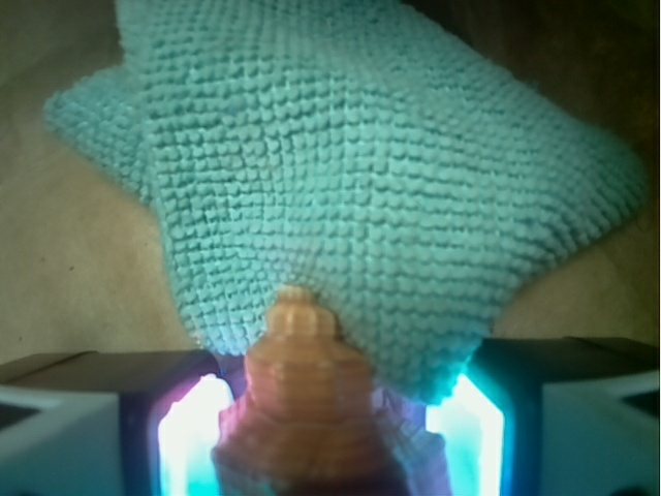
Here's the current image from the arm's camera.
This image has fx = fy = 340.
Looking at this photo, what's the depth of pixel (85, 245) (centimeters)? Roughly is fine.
About 7 centimeters
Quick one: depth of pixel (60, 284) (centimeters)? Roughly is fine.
About 7 centimeters
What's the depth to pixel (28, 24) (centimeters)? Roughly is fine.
About 7 centimeters
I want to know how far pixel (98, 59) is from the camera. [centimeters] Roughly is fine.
About 7 centimeters
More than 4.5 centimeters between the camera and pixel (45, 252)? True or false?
True
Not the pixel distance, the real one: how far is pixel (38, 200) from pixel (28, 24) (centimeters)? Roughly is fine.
About 4 centimeters
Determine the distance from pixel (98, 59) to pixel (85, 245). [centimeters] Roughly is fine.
About 4 centimeters
